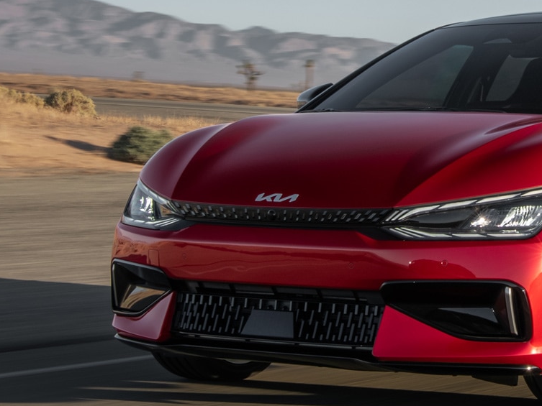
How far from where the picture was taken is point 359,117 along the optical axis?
606 cm

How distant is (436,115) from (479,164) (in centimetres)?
77

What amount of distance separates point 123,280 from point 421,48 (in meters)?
2.17

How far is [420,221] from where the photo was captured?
5.08 meters

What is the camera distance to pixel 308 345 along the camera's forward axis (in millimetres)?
5197

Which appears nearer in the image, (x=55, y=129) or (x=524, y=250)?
(x=524, y=250)

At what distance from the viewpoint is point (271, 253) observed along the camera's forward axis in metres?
5.19

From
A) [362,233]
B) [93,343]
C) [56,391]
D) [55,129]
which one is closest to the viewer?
[362,233]

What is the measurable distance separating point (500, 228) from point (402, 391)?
1269mm

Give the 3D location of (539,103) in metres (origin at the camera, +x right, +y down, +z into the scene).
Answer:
(1.19, -0.44, 6.18)

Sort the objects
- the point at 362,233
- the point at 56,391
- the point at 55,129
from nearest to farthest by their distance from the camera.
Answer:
1. the point at 362,233
2. the point at 56,391
3. the point at 55,129

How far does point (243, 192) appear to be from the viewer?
5.41m

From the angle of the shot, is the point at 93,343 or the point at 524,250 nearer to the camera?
the point at 524,250

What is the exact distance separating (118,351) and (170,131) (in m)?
26.1

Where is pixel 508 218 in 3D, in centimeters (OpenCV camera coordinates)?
(87, 6, 513)

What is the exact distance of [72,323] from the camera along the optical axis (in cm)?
811

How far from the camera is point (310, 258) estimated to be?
512cm

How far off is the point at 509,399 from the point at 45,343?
8.66 ft

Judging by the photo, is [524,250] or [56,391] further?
[56,391]

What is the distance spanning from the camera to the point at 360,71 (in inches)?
283

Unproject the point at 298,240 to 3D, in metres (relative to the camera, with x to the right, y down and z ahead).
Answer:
(0.10, 0.14, 5.15)

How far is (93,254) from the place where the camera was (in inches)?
460

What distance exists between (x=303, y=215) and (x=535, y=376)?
3.59ft
